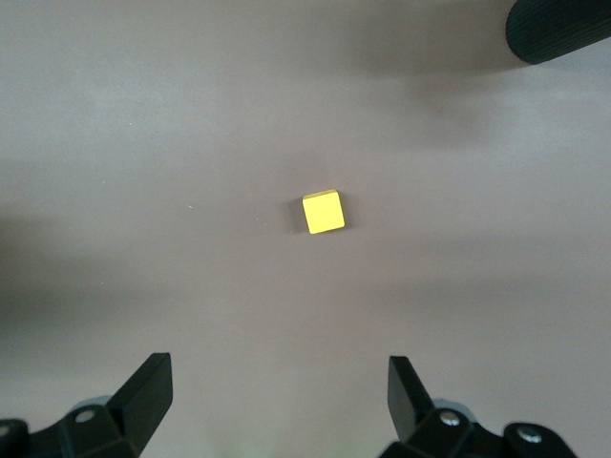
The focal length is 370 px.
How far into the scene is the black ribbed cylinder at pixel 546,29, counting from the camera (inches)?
about 16.9 inches
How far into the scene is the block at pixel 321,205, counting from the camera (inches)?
about 19.9 inches
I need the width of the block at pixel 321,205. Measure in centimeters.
about 4.9 centimeters
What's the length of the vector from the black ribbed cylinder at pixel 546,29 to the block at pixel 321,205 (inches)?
about 13.4 inches
